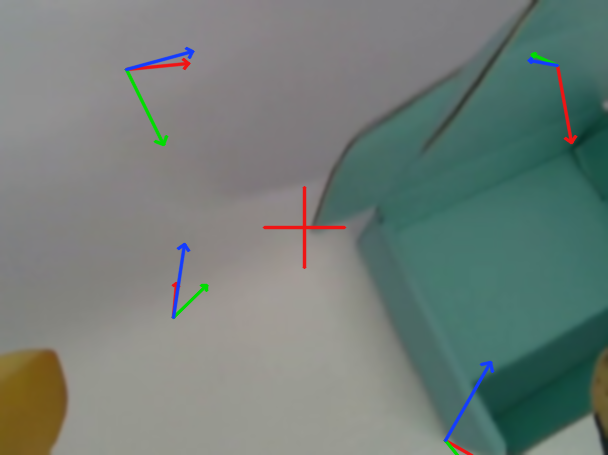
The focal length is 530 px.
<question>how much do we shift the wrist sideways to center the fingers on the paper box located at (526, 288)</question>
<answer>Right: 4.0 in</answer>
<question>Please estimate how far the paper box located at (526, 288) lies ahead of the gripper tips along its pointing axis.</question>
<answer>Roughly 6.0 in</answer>
